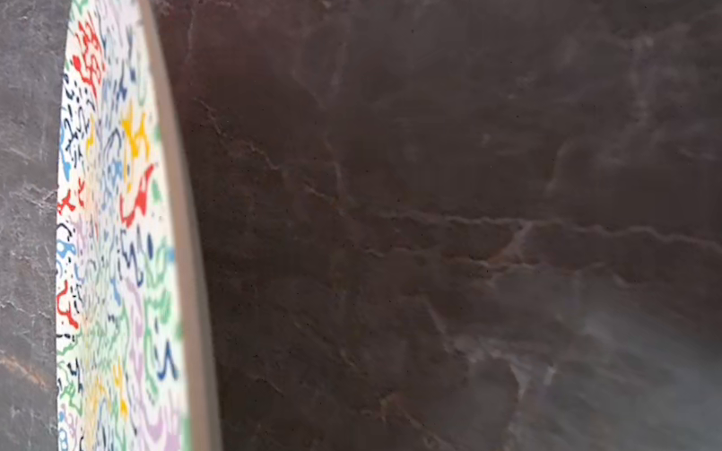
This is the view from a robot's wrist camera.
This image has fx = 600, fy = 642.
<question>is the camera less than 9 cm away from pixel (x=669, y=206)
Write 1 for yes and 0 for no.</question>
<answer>0</answer>
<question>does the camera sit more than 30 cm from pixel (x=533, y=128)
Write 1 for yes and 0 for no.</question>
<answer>0</answer>
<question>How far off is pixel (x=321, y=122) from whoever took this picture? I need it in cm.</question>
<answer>19.3</answer>
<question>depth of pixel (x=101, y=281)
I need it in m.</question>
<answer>0.162</answer>
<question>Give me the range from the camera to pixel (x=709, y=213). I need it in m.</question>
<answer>0.146</answer>
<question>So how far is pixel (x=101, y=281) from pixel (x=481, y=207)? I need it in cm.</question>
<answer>10.5</answer>
